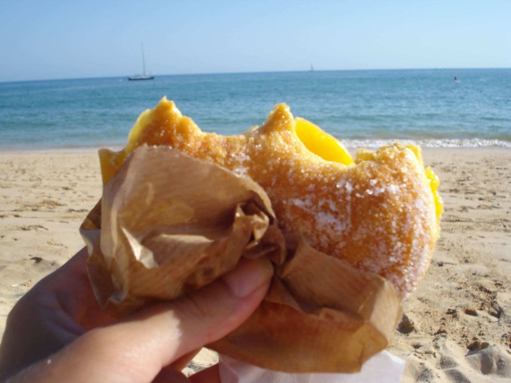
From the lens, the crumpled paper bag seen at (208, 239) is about 173 millimeters away.
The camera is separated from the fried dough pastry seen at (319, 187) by 180 millimeters.
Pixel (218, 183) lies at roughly 173 millimeters from the camera.
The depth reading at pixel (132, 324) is 174 millimeters.
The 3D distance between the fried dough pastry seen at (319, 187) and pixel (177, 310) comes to 60 millimeters.
